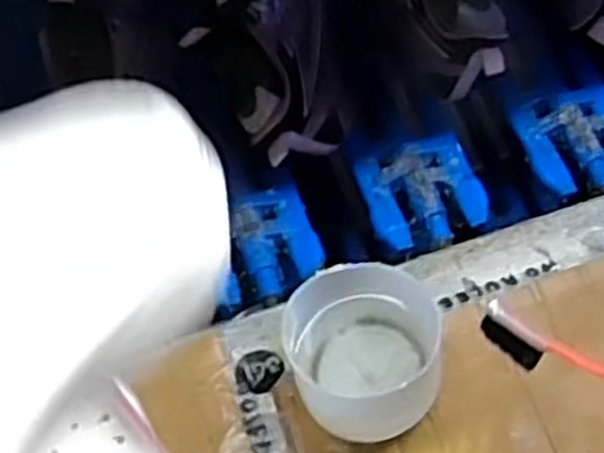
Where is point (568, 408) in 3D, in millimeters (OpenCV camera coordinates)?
(176, 120, 548)

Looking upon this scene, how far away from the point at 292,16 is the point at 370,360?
0.32m

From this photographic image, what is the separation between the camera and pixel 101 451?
1.836 feet

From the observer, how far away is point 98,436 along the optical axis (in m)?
0.56

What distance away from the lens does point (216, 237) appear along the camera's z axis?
0.968 feet

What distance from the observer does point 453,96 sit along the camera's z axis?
0.72m

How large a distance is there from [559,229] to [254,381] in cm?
24.9

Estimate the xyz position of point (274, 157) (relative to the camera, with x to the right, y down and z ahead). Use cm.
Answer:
(-1.8, -5.1, 68.1)

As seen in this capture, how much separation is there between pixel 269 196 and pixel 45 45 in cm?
19.9

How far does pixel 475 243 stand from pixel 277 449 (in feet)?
0.68

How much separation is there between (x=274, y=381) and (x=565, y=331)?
0.20 metres

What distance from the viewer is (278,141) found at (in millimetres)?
681

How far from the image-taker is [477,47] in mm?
696

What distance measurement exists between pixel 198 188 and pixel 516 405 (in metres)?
0.34

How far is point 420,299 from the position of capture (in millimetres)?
512

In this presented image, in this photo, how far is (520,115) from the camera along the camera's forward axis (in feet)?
2.42

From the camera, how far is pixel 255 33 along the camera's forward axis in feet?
2.33

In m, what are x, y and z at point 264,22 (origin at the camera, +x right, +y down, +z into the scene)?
(-0.026, -0.159, 0.723)
